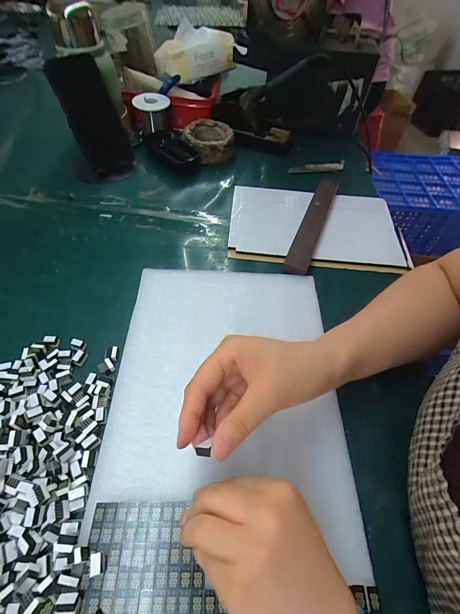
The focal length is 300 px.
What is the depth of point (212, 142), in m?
0.523
